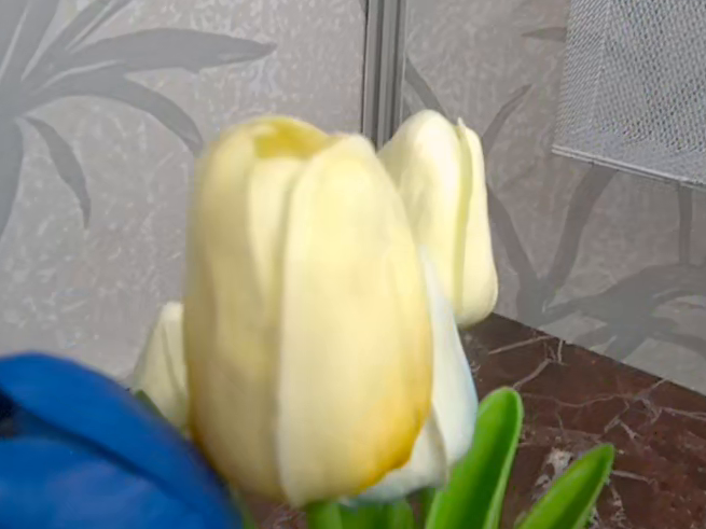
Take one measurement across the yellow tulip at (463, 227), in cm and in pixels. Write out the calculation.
Physical size ≈ 4.2 cm
Edge pixels: (415, 114), (495, 301)
Size in the image = √((495 - 415)² + (301 - 114)²) = 203 px
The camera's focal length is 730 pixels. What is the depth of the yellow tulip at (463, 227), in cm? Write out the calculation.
Depth = focal length × physical size / size in the image = 730 × 4.2 / 203 = 15.1 cm
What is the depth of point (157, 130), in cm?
63.7
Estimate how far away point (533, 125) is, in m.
0.780
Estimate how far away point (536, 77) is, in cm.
76.3
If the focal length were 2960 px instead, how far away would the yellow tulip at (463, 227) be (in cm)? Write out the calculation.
Depth = focal length × physical size / size in the image = 2960 × 4.2 / 203 = 61.2 cm
